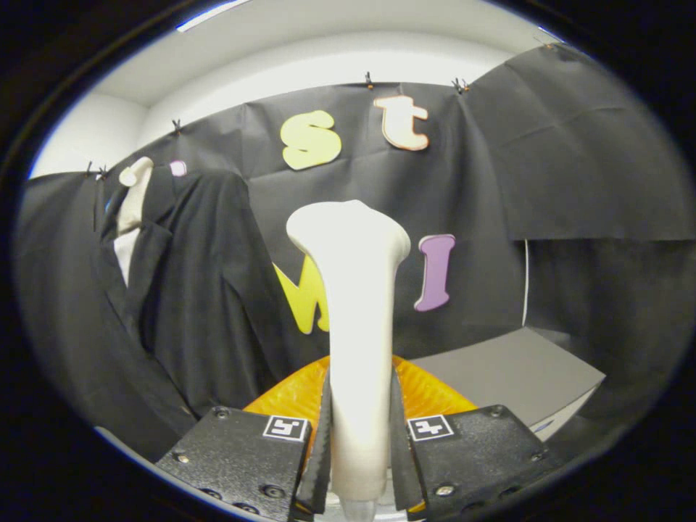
- Where along the depth axis is the point at (196, 291), counting from the camera? Tell me briefly.
- 25.2 cm, roughly.
- From the grey box at (517, 373), how far is the point at (228, 144)? Tell me briefly.
- 110.8 cm
- How far away from the viewer does the grey box at (517, 373) sit? Tell me briefly.
- 30.5 cm, roughly.
